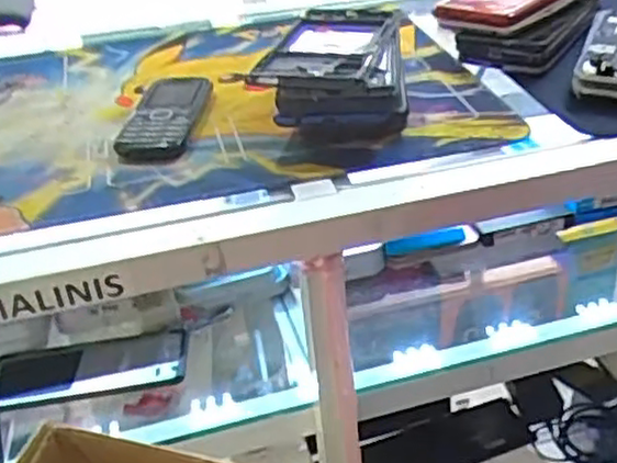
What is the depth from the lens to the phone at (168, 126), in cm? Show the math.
Edge pixels: (190, 77), (137, 164)
True span across the line of sight ~ 7.2 cm
Span in the image = sqrt((190 - 137)**2 + (164 - 77)**2) = 102 px
Focal length ~ 780 px
Distance from the camera = focal length * true span / span in the image = 780 * 7.2 / 102 = 55.1 cm
